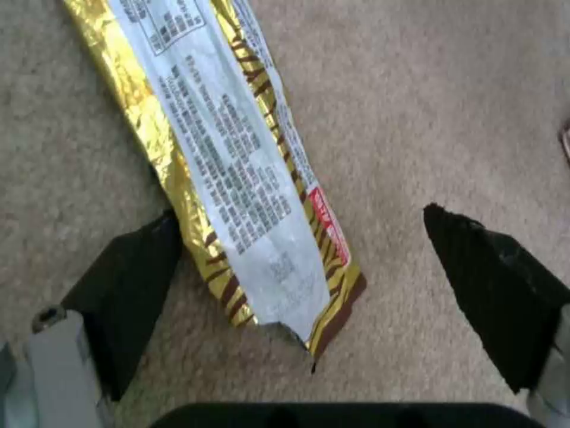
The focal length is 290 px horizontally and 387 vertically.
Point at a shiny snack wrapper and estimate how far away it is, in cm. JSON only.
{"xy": [187, 66], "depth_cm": 10.4}
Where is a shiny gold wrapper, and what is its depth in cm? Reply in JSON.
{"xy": [100, 28], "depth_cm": 9.6}
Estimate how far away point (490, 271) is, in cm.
8.7
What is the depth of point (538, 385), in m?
0.073
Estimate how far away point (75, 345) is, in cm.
6.2
